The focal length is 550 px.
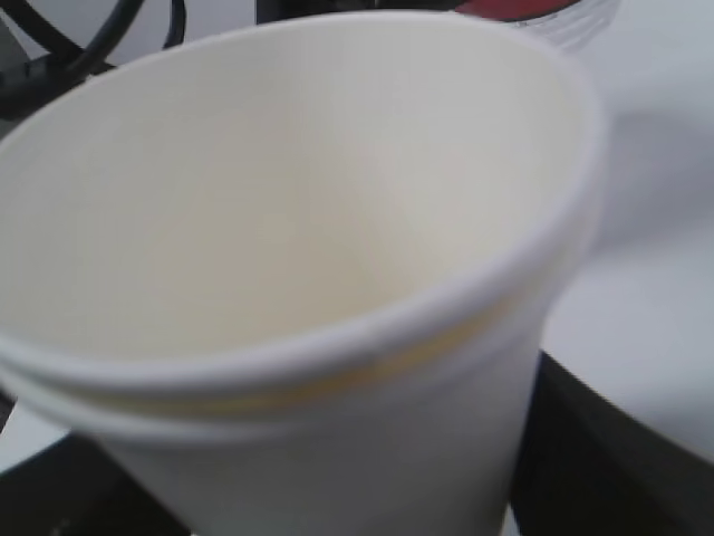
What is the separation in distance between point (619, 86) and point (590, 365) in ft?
0.718

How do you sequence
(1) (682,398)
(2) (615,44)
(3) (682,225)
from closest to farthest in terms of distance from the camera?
(1) (682,398)
(3) (682,225)
(2) (615,44)

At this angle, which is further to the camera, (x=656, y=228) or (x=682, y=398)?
(x=656, y=228)

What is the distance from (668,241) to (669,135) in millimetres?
86

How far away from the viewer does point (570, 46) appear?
40.9cm

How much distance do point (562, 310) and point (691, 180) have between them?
3.83 inches

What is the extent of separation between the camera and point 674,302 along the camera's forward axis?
0.202m

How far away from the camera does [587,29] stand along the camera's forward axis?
0.424 m

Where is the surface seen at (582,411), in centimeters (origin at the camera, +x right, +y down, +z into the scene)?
(3.2, 2.3, 7.9)

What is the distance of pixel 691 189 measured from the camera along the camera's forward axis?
0.246 meters

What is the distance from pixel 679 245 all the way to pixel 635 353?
0.198ft

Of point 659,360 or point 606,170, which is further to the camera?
point 606,170

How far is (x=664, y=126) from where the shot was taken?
0.291 m

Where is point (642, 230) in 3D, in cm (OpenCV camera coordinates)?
(12.1, -0.7, 23.6)

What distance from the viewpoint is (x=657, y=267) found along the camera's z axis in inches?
8.54

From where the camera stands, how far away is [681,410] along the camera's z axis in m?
0.170

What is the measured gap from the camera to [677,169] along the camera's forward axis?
260 mm

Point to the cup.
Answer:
[301, 222]
